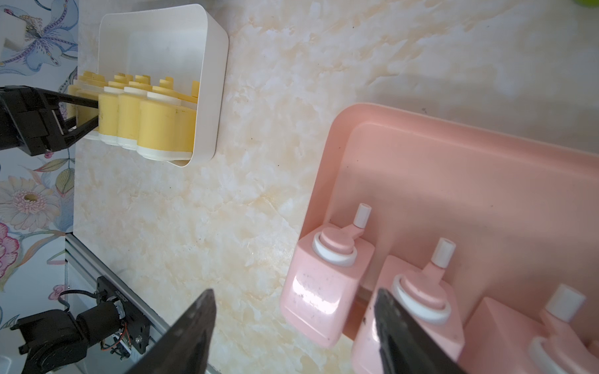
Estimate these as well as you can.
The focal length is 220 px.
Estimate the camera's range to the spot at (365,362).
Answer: 0.156m
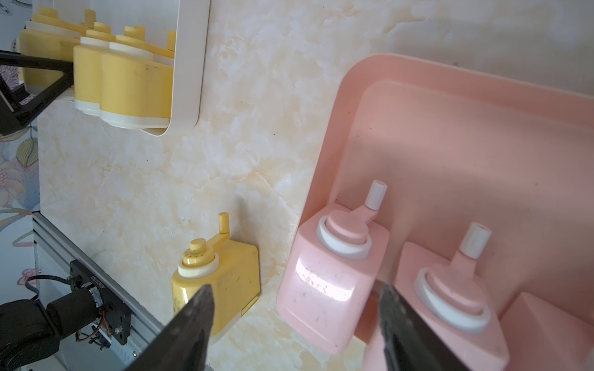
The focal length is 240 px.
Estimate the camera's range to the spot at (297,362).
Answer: 0.276m
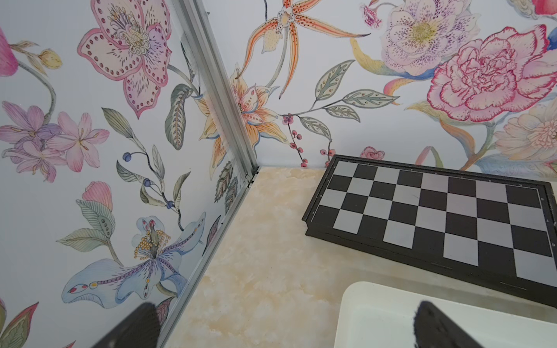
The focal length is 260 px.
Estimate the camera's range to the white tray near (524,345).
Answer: 0.265m
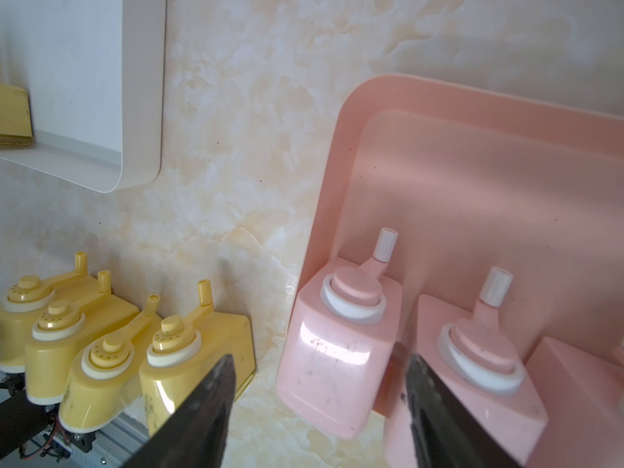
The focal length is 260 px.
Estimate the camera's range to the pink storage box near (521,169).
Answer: 0.150m
